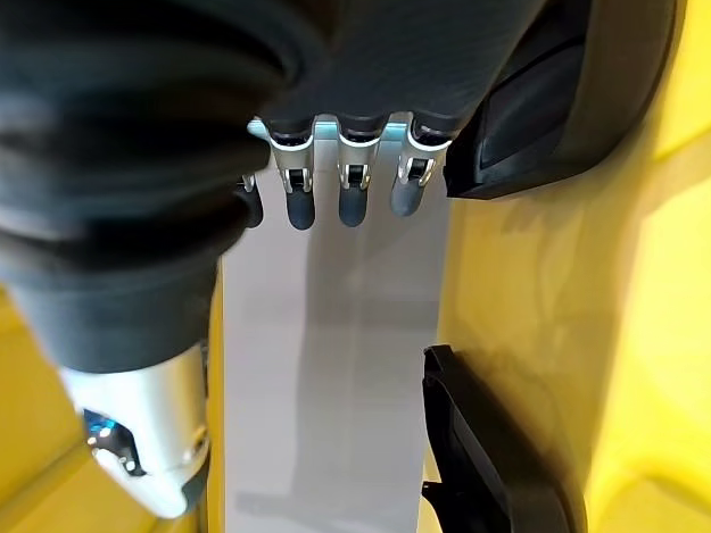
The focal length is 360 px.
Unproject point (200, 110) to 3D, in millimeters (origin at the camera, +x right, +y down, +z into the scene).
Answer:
(-25, -25, 58)

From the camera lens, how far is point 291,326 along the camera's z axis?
0.561 m

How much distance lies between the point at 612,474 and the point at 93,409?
0.606 feet

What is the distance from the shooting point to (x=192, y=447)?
0.369 ft

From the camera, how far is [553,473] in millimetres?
179

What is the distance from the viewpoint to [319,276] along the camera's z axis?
55.0 cm

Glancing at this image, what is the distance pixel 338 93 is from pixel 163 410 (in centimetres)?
9.1

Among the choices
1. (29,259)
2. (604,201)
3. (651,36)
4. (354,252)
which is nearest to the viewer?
(29,259)

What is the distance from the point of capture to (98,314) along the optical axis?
68mm

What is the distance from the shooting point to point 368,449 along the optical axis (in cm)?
58.1

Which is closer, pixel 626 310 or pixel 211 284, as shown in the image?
pixel 211 284

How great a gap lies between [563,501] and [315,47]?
21.1 cm

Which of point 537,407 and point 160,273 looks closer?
point 160,273

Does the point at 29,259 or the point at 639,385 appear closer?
the point at 29,259

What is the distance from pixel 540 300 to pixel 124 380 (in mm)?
193

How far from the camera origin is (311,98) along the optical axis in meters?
0.086

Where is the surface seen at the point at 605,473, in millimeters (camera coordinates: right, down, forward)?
(102, 85, 148)

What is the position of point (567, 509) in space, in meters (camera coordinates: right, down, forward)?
(0.098, 0.113, 0.167)

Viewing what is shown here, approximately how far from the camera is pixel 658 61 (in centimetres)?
13.0

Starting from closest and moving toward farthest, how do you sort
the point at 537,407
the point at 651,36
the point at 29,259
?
the point at 29,259 < the point at 651,36 < the point at 537,407

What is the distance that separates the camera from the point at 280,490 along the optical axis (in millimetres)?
594

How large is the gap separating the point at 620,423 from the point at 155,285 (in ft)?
0.559

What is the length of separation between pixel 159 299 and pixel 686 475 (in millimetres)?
164
